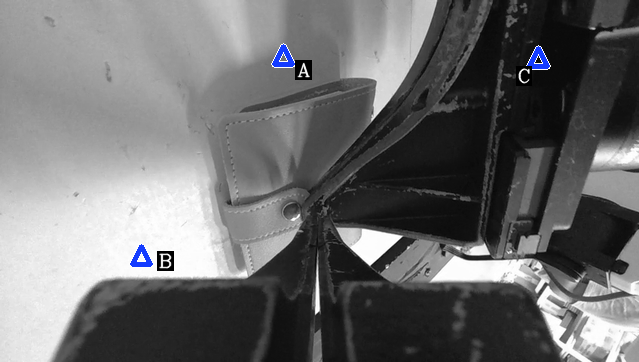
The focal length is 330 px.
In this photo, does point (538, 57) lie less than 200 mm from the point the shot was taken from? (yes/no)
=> yes
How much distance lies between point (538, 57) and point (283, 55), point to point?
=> about 93 mm
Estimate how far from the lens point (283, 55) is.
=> about 138 mm
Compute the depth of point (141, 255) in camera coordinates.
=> about 134 mm
